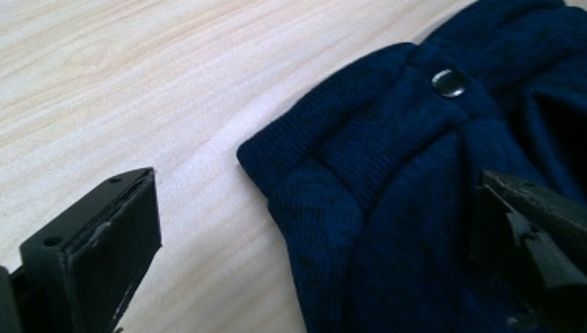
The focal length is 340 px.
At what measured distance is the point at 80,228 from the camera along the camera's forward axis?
0.205 feet

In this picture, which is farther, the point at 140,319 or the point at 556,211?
the point at 140,319

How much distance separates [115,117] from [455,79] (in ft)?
0.44

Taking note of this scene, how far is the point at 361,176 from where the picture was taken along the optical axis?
0.11 meters

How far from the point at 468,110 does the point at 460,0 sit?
3.67 inches

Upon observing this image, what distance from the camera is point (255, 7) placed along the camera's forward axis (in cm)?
16.4

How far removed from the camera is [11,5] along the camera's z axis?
5.80 inches

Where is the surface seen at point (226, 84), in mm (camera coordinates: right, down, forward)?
(-29, -36, 148)

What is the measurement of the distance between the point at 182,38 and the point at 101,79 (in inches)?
1.56

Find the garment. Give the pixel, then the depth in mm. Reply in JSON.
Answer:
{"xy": [388, 181], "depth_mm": 110}

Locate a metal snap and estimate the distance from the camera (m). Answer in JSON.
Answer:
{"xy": [449, 80], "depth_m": 0.131}

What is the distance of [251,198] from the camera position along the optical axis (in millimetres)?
133

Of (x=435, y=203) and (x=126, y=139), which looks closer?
(x=435, y=203)

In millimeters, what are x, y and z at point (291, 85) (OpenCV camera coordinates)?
(-1, -36, 152)

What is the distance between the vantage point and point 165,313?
0.380 feet

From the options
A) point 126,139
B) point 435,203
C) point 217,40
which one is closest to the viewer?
point 435,203

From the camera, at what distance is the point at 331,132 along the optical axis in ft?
0.40

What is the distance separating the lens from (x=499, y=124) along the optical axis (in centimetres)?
12.3

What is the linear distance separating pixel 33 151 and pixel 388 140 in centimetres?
13.3
